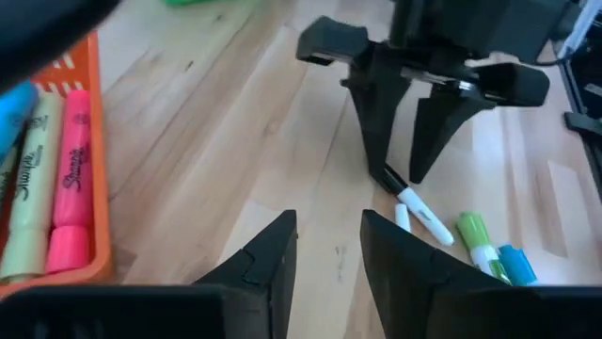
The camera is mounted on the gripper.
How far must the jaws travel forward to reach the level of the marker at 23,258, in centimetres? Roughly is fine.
Looks like 3 cm.

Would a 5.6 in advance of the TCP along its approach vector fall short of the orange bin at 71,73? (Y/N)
N

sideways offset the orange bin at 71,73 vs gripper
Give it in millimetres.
159 mm to the left, more or less.

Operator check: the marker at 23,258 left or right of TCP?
From what I can see, left.

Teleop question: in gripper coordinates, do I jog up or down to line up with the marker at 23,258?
It's down in the gripper's frame.

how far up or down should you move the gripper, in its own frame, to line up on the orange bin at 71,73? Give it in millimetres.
Shift 49 mm up.

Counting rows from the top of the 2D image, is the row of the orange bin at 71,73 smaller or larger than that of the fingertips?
The row number is smaller for the orange bin at 71,73.

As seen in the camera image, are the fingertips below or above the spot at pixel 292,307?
In the camera image, the fingertips are above the spot at pixel 292,307.

